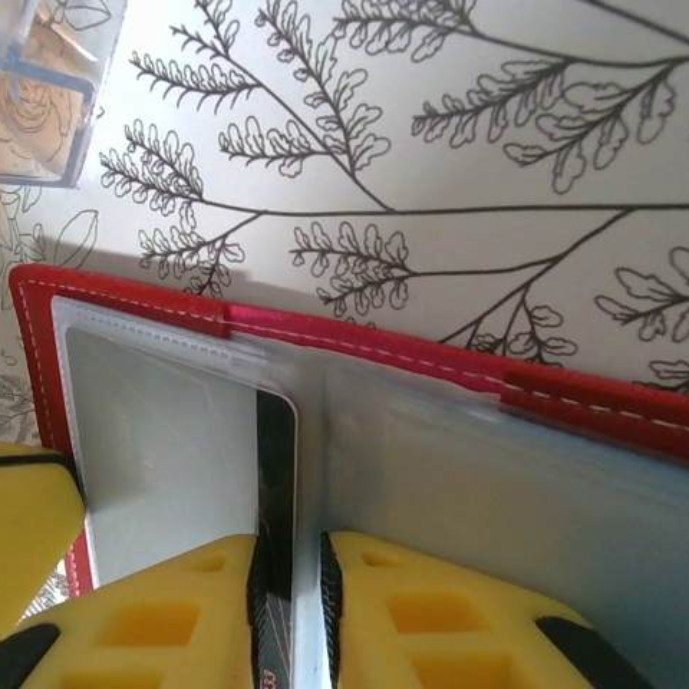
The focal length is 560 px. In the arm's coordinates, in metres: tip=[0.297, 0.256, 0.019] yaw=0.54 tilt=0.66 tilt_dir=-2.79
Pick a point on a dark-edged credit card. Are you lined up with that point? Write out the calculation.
Dark-edged credit card: at (276, 474)
Where the gripper would land if it went straight down: (294, 557)
Offset right in the picture ≈ -0.002 m
Offset up in the picture ≈ 0.015 m
Picture right, in the arm's axes = (cos(yaw), sin(yaw)) = (cos(0.54), sin(0.54)) = (0.858, 0.514)
Picture up, in the arm's axes = (-sin(yaw), cos(yaw)) = (-0.514, 0.858)
Move = offset right × picture right + offset up × picture up = -0.002 × (0.858, 0.514) + 0.015 × (-0.514, 0.858) = (-0.009, 0.012) m
Goal = tip + move = (0.297, 0.256) + (-0.009, 0.012) = (0.288, 0.268) m
Length of the move = √((-0.009)² + 0.012²) = 0.015 m
Lined up (within 0.02 m)? 0.015 < 0.02, so yes
